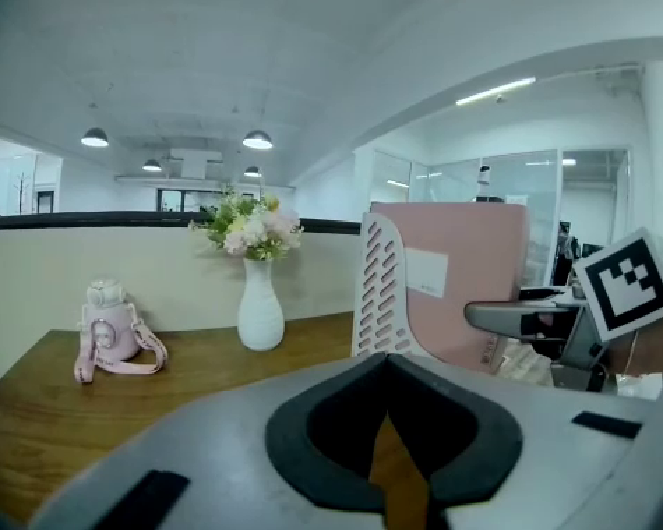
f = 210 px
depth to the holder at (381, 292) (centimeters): 33
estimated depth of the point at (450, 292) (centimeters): 22
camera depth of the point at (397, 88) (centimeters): 169
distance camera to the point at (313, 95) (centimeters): 318
